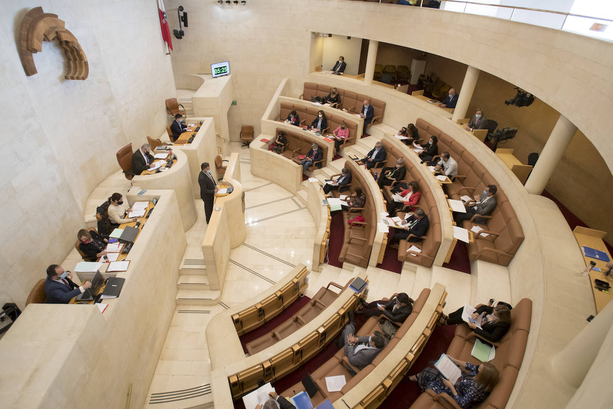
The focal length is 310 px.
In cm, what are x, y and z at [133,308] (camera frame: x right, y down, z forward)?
(-261, 155, 467)

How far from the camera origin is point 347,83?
12132mm

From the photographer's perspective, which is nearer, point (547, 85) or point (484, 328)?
point (484, 328)

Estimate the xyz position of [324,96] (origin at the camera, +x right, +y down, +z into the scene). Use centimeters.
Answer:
(70, -428, 1243)

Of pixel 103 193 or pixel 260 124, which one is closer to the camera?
pixel 103 193

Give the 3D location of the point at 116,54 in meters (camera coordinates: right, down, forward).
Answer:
(-4.67, -3.69, 7.56)

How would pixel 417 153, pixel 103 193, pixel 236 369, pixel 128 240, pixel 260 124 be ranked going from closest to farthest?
pixel 236 369 < pixel 128 240 < pixel 103 193 < pixel 417 153 < pixel 260 124

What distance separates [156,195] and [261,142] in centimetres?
566

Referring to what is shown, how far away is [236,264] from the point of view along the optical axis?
746cm

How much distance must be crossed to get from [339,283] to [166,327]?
349 cm

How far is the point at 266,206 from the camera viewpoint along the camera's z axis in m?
9.74

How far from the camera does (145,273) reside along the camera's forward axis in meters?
5.03

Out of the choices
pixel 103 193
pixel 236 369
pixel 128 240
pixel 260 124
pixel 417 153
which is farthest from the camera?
pixel 260 124

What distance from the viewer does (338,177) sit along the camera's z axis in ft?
29.9

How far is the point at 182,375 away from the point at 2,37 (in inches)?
230

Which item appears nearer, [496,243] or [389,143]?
[496,243]

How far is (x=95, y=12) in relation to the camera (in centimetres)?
678

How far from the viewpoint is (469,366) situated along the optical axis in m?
3.94

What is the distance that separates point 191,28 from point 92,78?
7.60 metres

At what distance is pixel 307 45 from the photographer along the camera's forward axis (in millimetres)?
12551

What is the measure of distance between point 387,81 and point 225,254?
8945 millimetres

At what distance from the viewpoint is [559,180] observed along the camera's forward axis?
7285mm

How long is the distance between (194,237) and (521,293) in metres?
6.65
